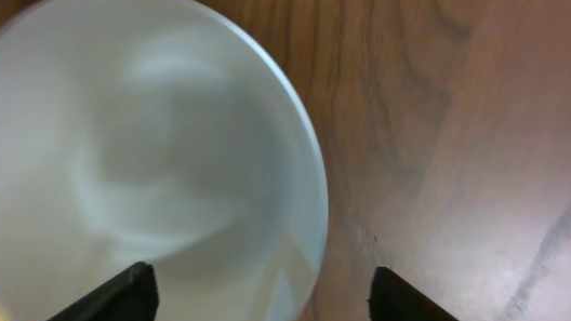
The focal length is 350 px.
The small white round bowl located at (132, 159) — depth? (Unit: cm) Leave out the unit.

14.2

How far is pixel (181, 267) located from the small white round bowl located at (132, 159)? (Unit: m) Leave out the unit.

0.050

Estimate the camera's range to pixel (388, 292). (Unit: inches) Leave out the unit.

3.3

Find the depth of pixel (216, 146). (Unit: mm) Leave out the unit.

138

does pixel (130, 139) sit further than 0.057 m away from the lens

yes

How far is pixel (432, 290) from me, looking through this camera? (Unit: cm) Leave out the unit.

13.4

